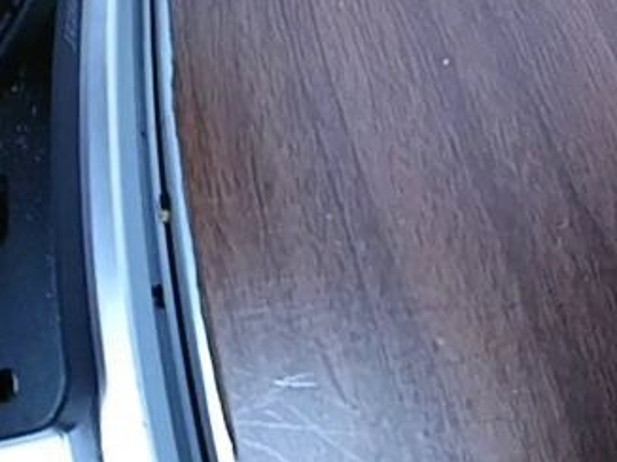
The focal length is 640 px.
Input: Find the depth of the rail @ [127, 320]. In centimetres, please.
Output: 11.7 cm
Input: Give me the range from the camera to pixel [337, 154]. In centimetres, please.
Output: 11.8 cm
Input: Which is closer to where the photo was taken from, pixel [546, 411] or pixel [207, 256]?
Output: pixel [546, 411]
